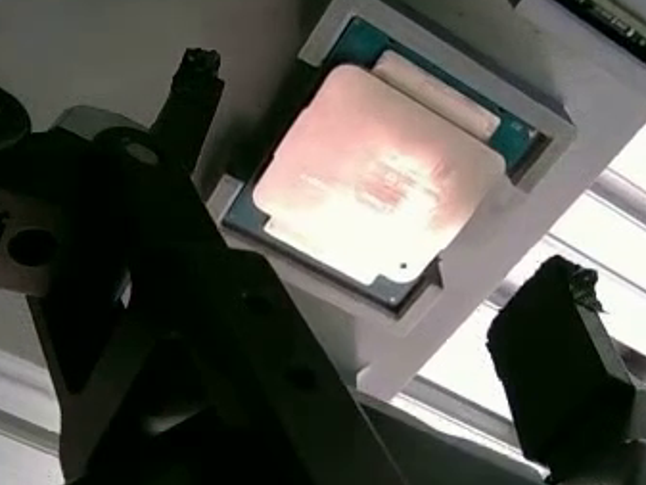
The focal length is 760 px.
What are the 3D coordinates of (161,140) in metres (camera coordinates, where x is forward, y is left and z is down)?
(0.115, 0.024, -0.015)

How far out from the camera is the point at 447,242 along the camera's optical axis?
0.168m

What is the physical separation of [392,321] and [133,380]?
0.097m

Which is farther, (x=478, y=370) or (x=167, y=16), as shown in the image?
(x=478, y=370)

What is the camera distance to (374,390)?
8.35 inches

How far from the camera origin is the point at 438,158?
15.7cm

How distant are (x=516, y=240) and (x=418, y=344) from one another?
39mm

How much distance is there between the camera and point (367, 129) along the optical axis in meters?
0.154

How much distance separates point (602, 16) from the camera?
13.2cm

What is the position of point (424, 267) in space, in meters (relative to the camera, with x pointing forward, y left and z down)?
(0.172, -0.023, 0.006)

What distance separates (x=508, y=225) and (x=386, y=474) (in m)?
0.120

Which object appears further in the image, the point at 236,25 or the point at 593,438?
the point at 236,25

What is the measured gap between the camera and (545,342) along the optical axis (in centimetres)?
13.5

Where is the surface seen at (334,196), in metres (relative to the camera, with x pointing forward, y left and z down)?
(0.162, -0.002, -0.010)

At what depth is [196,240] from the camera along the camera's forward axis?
0.321ft

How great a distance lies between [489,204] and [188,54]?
8.0cm

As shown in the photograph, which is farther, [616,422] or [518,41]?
[518,41]

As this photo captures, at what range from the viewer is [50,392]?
22.6 centimetres

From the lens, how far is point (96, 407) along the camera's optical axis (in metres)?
0.099

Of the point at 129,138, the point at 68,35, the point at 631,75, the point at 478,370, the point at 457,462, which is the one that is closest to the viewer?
the point at 457,462

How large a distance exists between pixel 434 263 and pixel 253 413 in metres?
0.112

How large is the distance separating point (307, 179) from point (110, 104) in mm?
48

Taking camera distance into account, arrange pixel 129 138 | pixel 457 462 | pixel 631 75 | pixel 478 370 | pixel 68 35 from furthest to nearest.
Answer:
pixel 478 370 → pixel 68 35 → pixel 631 75 → pixel 129 138 → pixel 457 462
